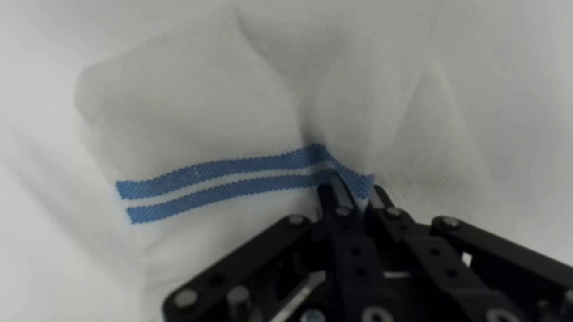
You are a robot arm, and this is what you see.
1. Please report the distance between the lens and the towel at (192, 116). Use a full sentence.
The camera is separated from the towel at (192, 116) by 16.8 cm.
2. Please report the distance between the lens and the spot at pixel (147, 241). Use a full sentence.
The camera is separated from the spot at pixel (147, 241) by 18.6 cm.
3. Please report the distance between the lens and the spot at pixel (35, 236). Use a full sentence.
The camera is separated from the spot at pixel (35, 236) by 19.1 cm.
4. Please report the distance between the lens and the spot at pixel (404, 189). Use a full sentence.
The camera is separated from the spot at pixel (404, 189) by 17.9 cm.
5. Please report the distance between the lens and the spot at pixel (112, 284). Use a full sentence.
The camera is separated from the spot at pixel (112, 284) by 20.3 cm.
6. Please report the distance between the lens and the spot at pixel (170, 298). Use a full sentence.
The camera is separated from the spot at pixel (170, 298) by 8.3 cm.
